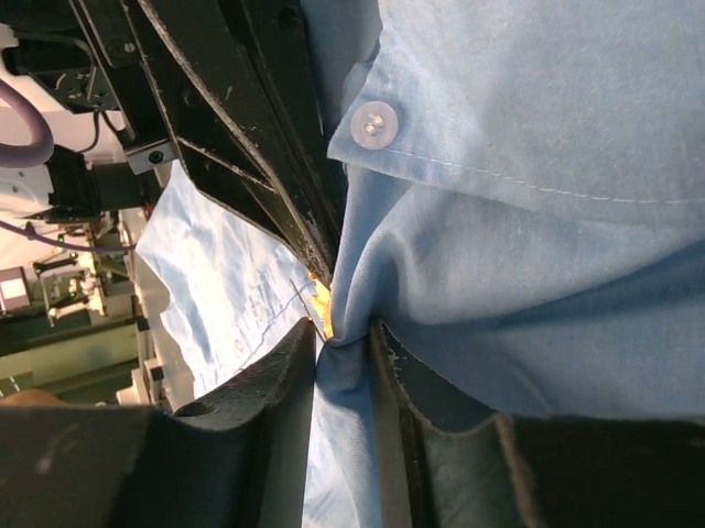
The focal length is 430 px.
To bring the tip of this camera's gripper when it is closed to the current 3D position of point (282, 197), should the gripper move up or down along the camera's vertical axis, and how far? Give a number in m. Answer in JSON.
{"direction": "up", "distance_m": 0.042}

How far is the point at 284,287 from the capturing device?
9.92 inches

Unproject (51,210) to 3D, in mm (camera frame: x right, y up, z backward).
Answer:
(-347, 66, -491)

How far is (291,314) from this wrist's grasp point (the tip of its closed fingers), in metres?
0.109

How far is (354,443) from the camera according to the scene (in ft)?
0.482

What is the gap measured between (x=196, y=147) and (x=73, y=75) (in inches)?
5.95

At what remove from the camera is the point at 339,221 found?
0.135 m

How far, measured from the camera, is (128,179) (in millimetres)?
560

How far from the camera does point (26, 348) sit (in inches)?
128.99

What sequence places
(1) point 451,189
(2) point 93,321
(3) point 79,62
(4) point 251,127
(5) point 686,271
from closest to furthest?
(5) point 686,271
(1) point 451,189
(4) point 251,127
(3) point 79,62
(2) point 93,321

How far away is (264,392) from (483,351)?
0.067m

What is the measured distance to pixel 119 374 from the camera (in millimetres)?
3524

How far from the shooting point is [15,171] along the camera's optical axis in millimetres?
444

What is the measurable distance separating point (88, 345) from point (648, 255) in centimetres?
407.0

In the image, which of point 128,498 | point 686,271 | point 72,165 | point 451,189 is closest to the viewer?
point 128,498

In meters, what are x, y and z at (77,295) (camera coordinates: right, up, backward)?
(-1.972, -0.199, -3.067)

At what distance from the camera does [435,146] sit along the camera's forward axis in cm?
10.4

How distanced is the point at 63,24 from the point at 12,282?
355.7cm

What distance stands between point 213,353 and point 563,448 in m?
0.472

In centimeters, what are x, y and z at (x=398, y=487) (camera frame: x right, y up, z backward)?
(0.6, -3.1, -6.1)

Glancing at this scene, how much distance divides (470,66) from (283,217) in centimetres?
7.6

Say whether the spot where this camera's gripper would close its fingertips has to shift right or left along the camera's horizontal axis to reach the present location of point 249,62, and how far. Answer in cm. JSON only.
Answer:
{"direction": "left", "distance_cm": 2.6}

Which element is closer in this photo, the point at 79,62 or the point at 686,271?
the point at 686,271

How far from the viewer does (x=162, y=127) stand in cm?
17.0

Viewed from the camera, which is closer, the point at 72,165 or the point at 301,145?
the point at 301,145

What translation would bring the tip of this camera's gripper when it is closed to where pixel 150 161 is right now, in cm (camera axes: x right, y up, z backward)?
(-7.7, 6.3, -2.1)

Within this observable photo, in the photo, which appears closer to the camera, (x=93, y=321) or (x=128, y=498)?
(x=128, y=498)
